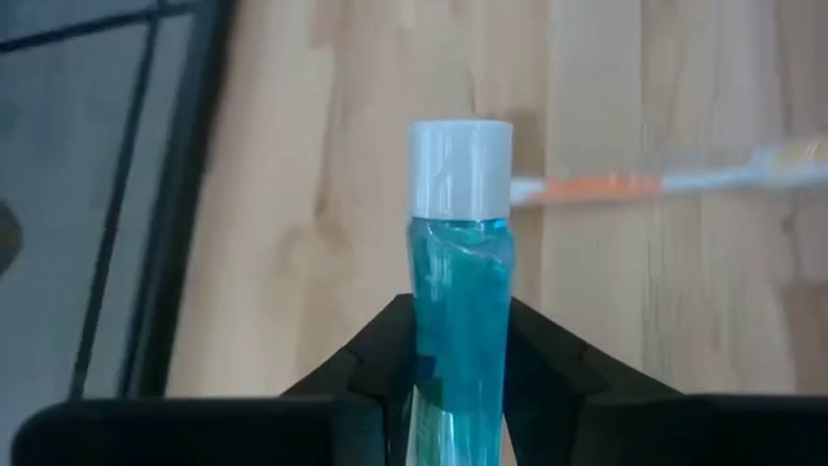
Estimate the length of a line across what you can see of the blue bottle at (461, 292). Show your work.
True span ≈ 2.0 cm
Endpoints: (413, 292), (511, 292)
Apparent span = 511 - 413 = 98 px
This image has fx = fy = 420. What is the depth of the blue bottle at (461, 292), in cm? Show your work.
Depth = focal length * true span / apparent span = 420 * 2.0 / 98 = 8.6 cm
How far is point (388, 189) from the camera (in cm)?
23.7
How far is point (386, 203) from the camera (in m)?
0.236
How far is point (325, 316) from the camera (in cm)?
23.5
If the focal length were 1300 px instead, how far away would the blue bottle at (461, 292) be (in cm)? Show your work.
Depth = focal length * true span / apparent span = 1300 * 2.0 / 98 = 26.5 cm
